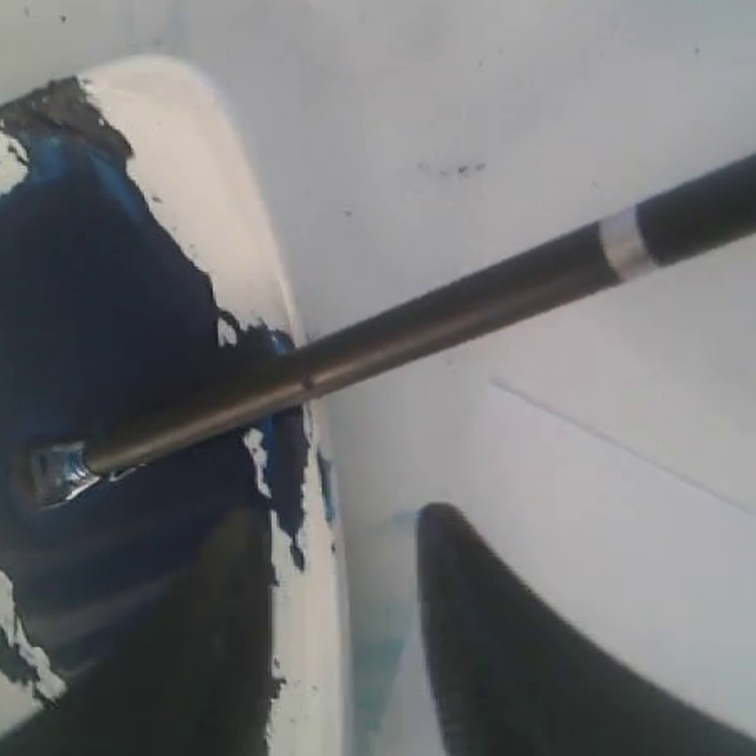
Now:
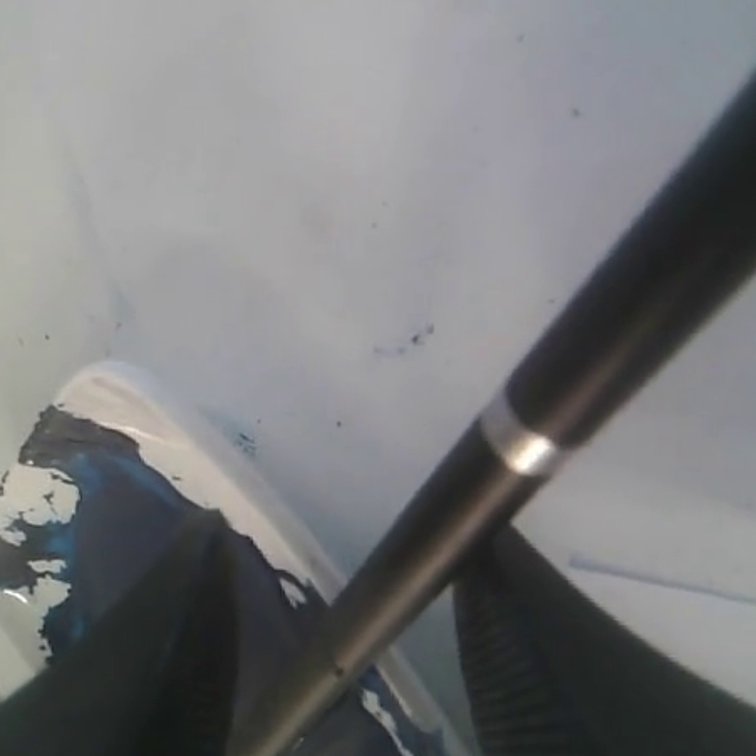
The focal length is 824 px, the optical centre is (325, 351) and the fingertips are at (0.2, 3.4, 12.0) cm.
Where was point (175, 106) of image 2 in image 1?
out of view
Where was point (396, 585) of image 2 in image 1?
[408, 333]
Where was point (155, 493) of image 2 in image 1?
[120, 205]
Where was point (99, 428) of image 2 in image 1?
[102, 122]
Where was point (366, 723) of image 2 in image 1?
[240, 455]
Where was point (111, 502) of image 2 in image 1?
[59, 197]
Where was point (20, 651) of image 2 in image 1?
out of view
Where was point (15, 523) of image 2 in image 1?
out of view
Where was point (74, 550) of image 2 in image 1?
out of view
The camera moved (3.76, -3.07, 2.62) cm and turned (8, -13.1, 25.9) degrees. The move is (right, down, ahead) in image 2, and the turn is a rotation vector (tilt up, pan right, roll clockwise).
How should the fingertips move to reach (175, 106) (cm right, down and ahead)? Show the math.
Match in image 1: out of view, so can't triangulate
Depth by eye ≈ 17.3 cm
Right of the camera = (x − centre x) × depth / focal length = (175 − 325) × 17.3 / 824 = -3.1 cm
Down from the camera = (y − centre y) × depth / focal length = (106 − 351) × 17.3 / 824 = -5.1 cm
Offset = (right, down, depth) − fingertips = (-3.1, -5.1, 17.3) − (0.2, 3.4, 12.0) = (-3.3, -8.5, 5.3) cm
Between the fingers? no
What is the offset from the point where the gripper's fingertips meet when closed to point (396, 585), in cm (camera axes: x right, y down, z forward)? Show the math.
Match in image 1: (408, 333)
Lens distortion: small
With the camera's turn undone = (408, 333) rotated by (-8, 13.1, -25.9) degrees = (610, 367)
Parallax in y = 367 − 585 = -218 px
Pixels from centre = 367 − 351 = 16 px
Depth = (focal length × move down − pixels from centre × move ahead) / parallax = (824 × (-3.07) − 16 × 2.62) / (-218) = (-2529.68 − 41.92) / (-218) = -2571.6 / (-218) = 11.8 cm
Right of the camera = (x − centre x) × depth / focal length = (396 − 325) × 11.8 / 824 = 1.0 cm
Down from the camera = (y − centre y) × depth / focal length = (585 − 351) × 11.8 / 824 = 3.4 cm
Offset = (right, down, depth) − fingertips = (1.0, 3.4, 11.8) − (0.2, 3.4, 12.0) = (0.8, 0.0, -0.2) cm
Between the fingers? yes
